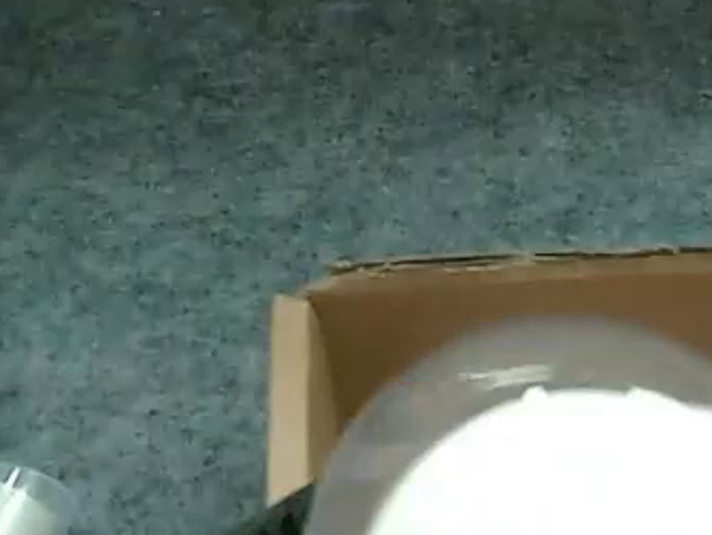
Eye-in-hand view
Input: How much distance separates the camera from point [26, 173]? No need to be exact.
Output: 22 centimetres.
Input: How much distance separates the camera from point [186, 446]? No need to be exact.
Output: 18 centimetres.
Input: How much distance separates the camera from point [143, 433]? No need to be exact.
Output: 18 centimetres.
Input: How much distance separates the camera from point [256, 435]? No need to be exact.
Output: 18 centimetres.
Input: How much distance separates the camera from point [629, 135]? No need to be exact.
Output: 22 centimetres.
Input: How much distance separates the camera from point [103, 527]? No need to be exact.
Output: 17 centimetres.
